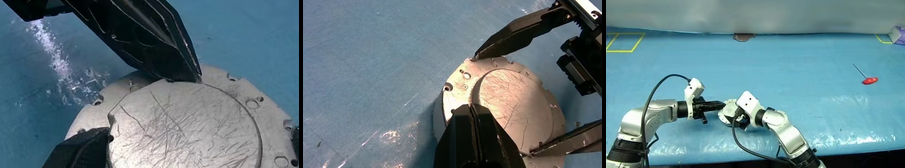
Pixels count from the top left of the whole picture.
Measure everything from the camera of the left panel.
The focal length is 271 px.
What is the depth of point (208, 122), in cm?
10.1
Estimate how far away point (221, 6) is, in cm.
25.7
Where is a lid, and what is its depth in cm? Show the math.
Position in the image: (184, 140)
Opposite edges: (108, 153), (262, 153)
Size in the image = 262 - 108 = 154 px
True size ≈ 5.4 cm
Depth = focal length × true size / size in the image = 271 × 5.4 / 154 = 9.5 cm
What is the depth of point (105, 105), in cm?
11.3
